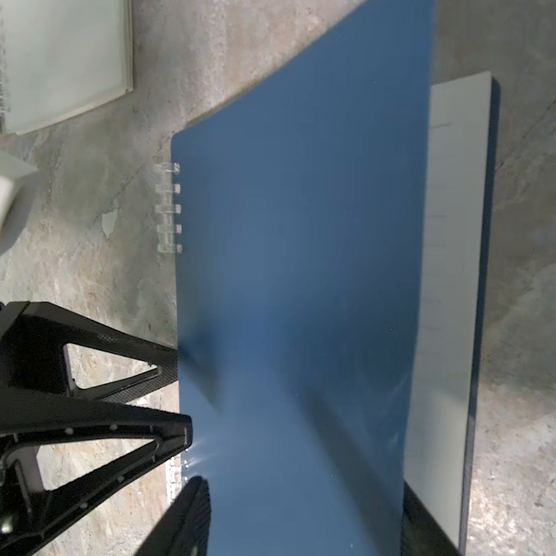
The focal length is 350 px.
Tool frame: the blue notebook at x=302, y=177's up/down offset from the tool axis? No need to be exact.
=> 7cm up
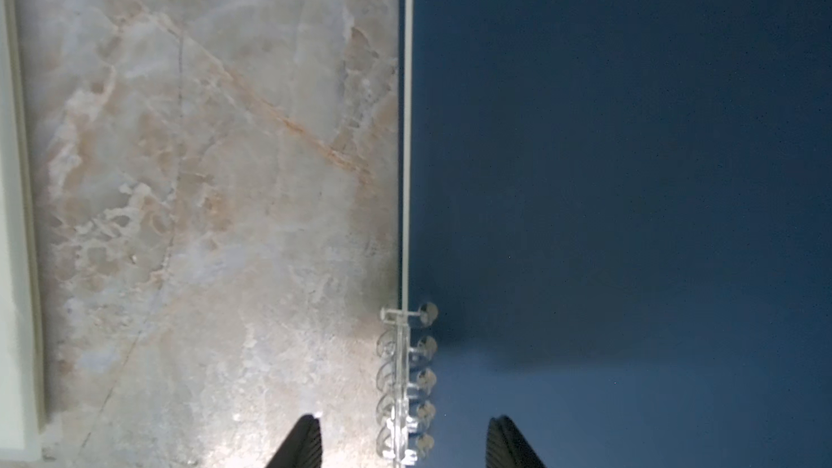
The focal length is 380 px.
Tool frame: the dark blue notebook at x=665, y=87's up/down offset from the tool axis? No need to be exact.
=> 7cm up
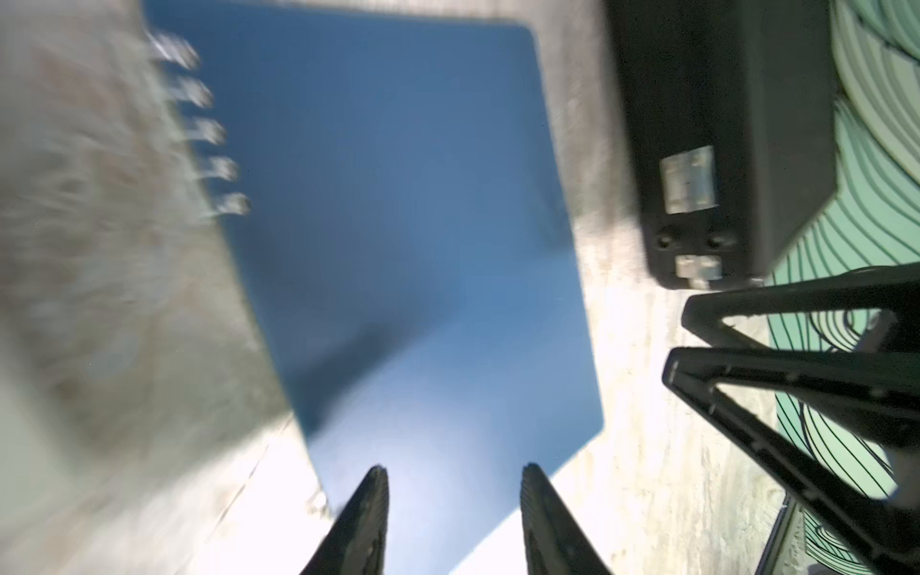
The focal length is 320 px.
Tool frame: the dark blue notebook at x=400, y=242's up/down offset from the tool axis? No need to be exact.
=> 5cm up
